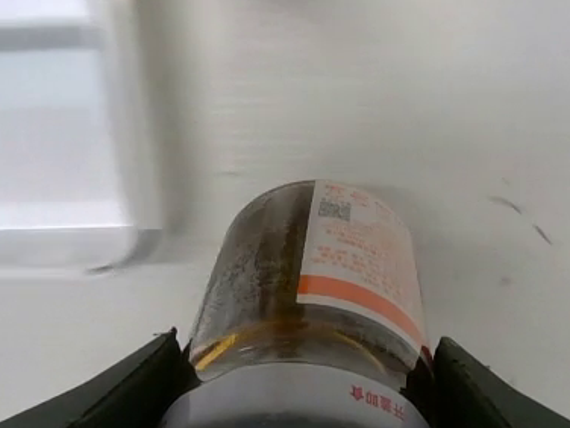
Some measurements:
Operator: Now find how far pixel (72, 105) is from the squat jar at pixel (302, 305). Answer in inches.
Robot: 6.4 in.
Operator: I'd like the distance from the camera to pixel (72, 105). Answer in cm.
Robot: 24.4 cm.
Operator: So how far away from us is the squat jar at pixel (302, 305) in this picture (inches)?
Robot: 4.7 in.
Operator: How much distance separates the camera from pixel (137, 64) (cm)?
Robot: 23.6 cm.
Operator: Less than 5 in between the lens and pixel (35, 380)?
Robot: No.
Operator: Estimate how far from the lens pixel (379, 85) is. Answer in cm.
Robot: 23.7 cm.
